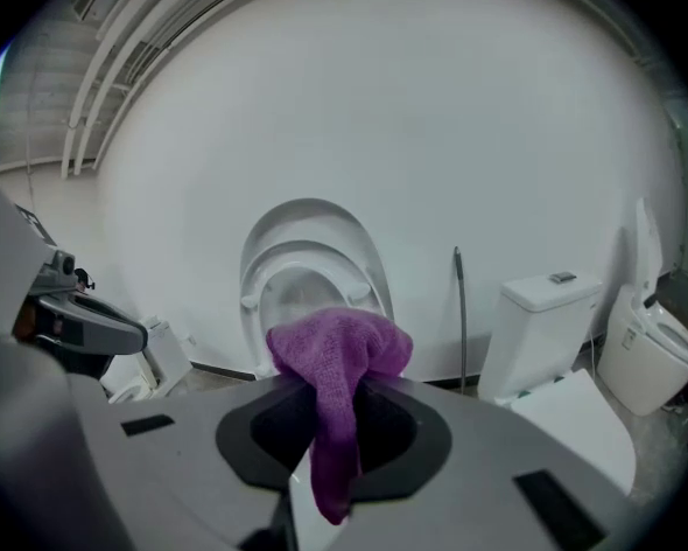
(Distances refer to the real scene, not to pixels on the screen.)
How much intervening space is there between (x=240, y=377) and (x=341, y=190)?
1.40 metres

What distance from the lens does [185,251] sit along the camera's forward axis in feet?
2.73

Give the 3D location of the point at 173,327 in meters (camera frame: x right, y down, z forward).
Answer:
(-1.444, 0.431, 1.082)

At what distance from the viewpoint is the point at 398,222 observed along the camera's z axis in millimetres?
625

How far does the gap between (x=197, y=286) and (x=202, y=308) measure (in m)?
0.16

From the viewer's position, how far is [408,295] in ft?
2.29

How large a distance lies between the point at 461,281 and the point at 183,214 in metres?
1.43

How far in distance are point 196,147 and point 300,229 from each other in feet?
3.00

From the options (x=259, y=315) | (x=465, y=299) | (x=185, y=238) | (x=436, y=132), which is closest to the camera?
(x=259, y=315)

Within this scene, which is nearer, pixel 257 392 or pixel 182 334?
pixel 257 392

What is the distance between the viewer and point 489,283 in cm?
62.6

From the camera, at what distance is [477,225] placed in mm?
576

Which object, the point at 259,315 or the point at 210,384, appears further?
the point at 210,384

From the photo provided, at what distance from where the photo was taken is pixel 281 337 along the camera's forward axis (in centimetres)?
9.5

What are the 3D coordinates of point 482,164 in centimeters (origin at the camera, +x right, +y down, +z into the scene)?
(51.7, -41.7, 50.4)

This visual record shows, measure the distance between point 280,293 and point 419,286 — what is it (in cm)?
52.9

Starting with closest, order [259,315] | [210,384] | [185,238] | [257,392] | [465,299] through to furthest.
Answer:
[257,392], [259,315], [465,299], [185,238], [210,384]

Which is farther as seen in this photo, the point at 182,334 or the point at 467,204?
the point at 182,334

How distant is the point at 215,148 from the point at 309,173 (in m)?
0.54

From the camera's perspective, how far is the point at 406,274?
0.68 meters

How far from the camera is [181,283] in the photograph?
2.979ft

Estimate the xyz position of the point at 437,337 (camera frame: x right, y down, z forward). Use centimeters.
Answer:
(43.6, 28.4, 73.7)

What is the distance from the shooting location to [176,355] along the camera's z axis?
692 millimetres
